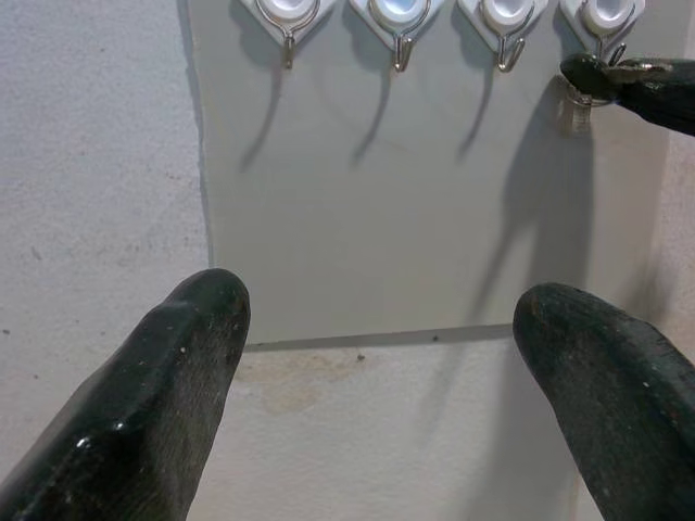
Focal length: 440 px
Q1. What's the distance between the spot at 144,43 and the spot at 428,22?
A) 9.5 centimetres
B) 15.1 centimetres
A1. B

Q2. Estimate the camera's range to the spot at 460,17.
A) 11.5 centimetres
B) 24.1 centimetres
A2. B

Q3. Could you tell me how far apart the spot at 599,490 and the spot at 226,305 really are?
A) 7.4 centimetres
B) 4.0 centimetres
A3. A

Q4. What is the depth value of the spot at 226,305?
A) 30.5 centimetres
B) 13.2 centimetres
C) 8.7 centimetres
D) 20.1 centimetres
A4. C

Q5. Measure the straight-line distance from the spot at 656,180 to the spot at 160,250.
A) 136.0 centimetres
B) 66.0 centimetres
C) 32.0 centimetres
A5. C

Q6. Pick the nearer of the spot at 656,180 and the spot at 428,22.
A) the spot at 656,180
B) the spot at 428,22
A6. B

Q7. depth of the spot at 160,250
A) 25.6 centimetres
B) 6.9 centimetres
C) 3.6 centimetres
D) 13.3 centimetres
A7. A

